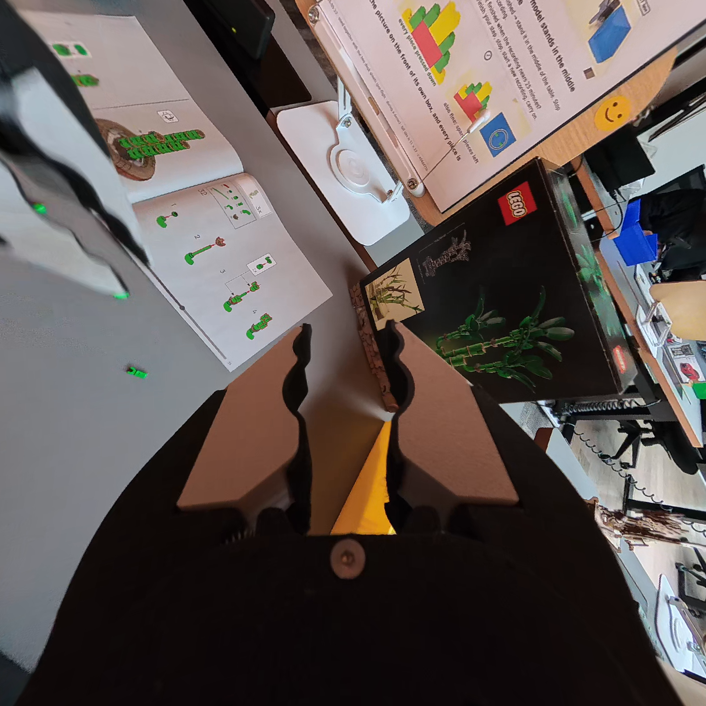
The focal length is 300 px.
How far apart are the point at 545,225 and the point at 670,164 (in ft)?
13.608

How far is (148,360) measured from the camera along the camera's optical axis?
0.927ft

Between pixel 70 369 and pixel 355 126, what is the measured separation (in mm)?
535

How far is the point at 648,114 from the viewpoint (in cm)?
282.2

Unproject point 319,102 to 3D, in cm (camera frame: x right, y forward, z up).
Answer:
(-5.5, 48.2, 40.9)

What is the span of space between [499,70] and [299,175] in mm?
262

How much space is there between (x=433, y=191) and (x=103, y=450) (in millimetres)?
418

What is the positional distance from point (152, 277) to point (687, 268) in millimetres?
2650

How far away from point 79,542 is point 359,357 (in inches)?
12.79

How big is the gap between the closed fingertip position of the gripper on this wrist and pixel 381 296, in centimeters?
24.3

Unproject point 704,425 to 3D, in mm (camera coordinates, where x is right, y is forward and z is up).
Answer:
(1926, 1624, -396)

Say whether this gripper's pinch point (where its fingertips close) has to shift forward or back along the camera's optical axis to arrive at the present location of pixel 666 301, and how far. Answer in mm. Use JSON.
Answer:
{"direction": "forward", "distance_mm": 1212}

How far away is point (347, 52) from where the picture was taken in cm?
31.3

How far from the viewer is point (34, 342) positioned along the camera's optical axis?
0.243 meters

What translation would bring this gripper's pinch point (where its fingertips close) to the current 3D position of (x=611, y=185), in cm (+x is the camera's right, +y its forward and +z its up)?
(103.0, 102.6, 65.2)

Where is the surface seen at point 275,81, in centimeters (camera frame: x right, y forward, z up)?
(-11.4, 43.8, 40.1)

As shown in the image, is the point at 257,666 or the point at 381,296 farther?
the point at 381,296

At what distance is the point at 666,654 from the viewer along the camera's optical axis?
689 millimetres

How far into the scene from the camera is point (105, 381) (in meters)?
0.262

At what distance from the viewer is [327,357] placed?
1.287 ft

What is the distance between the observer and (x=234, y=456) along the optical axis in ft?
0.238

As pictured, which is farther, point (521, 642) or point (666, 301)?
point (666, 301)

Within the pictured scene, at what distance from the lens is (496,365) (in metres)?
0.287

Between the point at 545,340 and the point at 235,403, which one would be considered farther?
the point at 545,340

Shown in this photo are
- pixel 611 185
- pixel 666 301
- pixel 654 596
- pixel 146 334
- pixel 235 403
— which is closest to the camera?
pixel 235 403

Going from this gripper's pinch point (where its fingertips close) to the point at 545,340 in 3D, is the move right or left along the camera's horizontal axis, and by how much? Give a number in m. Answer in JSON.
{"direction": "right", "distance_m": 0.164}

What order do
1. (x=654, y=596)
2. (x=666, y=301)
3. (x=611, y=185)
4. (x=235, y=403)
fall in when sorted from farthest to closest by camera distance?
(x=666, y=301), (x=611, y=185), (x=654, y=596), (x=235, y=403)
